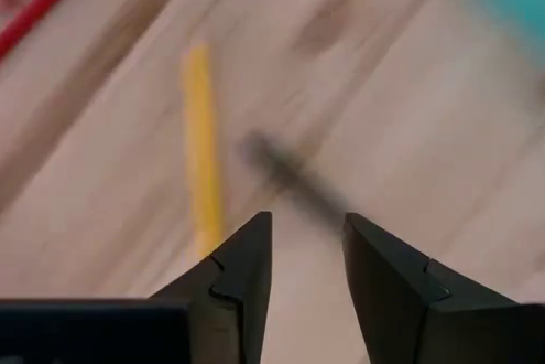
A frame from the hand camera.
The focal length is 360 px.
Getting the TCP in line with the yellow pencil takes 4.8cm to the left and 0.5cm up.
